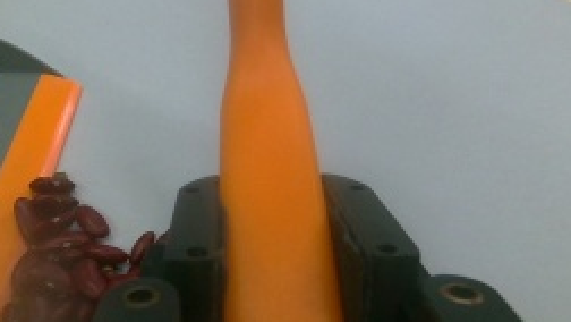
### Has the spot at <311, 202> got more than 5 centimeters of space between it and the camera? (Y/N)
Y.

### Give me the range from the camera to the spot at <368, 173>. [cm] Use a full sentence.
From the viewpoint of this photo, the spot at <368, 173> is 20.2 centimeters away.

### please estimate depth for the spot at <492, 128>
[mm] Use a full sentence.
Along the camera's viewing axis, the spot at <492, 128> is 234 millimeters out.

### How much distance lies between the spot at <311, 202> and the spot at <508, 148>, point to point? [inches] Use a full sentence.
The actual distance between the spot at <311, 202> and the spot at <508, 148> is close to 6.2 inches.

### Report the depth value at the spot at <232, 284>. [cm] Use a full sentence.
The z-distance from the camera to the spot at <232, 284> is 8.6 centimeters.

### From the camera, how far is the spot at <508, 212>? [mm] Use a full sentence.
Relative to the camera, the spot at <508, 212> sits at a depth of 202 millimeters.

